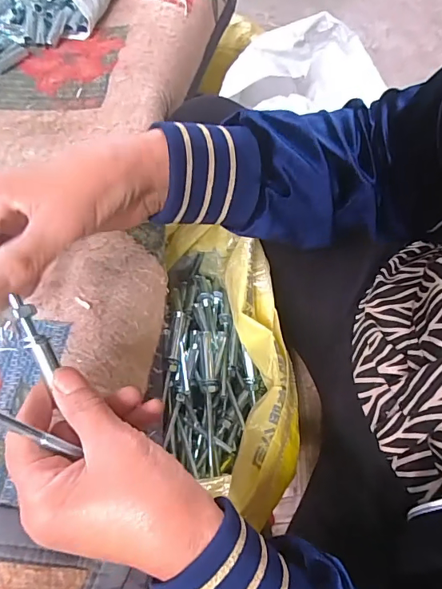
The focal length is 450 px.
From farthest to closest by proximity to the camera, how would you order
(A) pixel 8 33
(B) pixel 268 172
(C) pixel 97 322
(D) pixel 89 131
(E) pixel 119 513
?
(A) pixel 8 33 → (D) pixel 89 131 → (C) pixel 97 322 → (B) pixel 268 172 → (E) pixel 119 513

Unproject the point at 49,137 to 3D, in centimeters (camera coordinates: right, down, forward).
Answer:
(-16.9, -15.5, 46.9)

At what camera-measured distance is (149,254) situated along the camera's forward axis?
0.412 metres

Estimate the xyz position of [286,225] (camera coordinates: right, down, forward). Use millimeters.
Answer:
(50, -50, 331)

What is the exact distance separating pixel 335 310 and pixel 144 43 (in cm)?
38.5

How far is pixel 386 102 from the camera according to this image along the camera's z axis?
321 millimetres

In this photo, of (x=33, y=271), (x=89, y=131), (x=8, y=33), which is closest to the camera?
(x=33, y=271)

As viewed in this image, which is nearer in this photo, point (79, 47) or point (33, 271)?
point (33, 271)

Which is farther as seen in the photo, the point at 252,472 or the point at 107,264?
the point at 107,264

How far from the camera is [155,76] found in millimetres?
515

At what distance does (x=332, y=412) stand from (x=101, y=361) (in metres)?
0.213

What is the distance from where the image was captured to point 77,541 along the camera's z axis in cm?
21.4

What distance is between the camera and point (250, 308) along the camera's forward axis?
0.414 m

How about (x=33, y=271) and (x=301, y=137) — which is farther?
(x=301, y=137)

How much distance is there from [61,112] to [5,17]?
0.551ft

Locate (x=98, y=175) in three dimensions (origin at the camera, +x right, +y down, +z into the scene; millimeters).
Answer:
(-66, -65, 256)

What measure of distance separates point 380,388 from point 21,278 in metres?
0.258

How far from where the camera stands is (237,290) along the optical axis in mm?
418

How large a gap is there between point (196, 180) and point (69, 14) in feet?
1.346

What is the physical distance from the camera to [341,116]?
0.339 metres

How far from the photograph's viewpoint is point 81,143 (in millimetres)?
459

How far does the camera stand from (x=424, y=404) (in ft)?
0.897

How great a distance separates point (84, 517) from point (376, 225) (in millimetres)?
281
